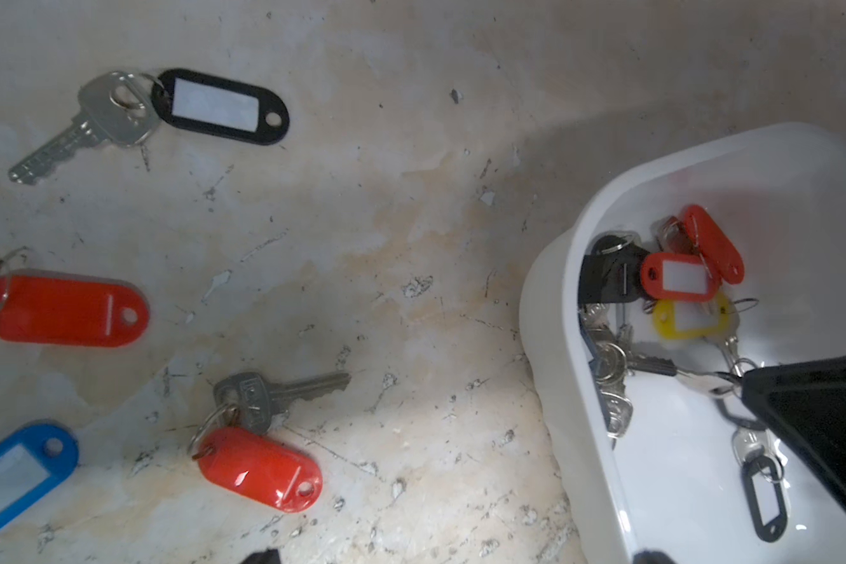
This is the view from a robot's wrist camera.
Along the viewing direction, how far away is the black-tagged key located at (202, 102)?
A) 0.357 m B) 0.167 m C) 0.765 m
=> B
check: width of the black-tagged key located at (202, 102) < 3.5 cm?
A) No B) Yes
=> B
